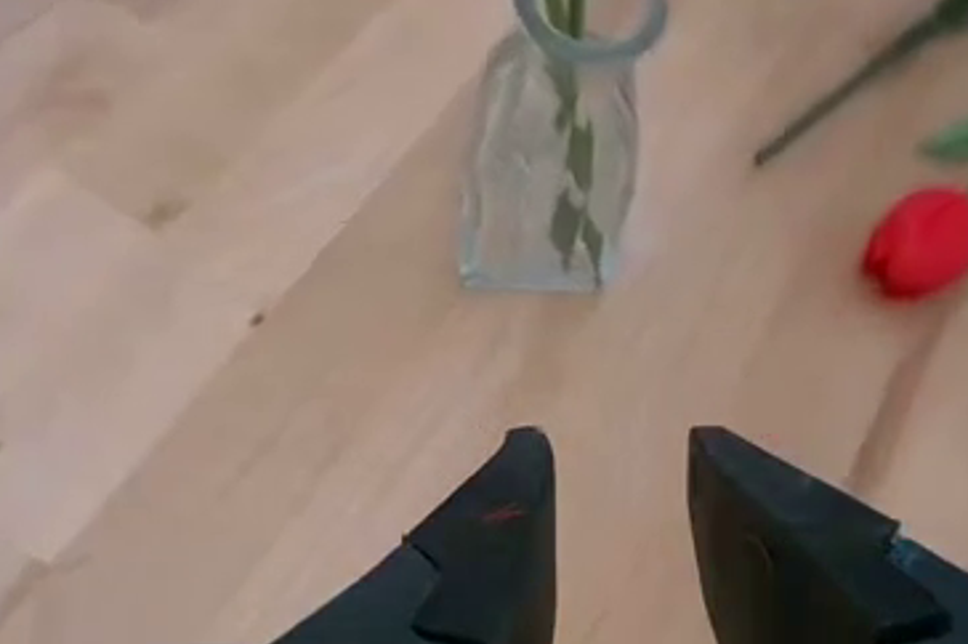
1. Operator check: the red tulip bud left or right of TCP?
right
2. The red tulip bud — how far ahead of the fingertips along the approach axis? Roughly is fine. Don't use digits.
eight inches
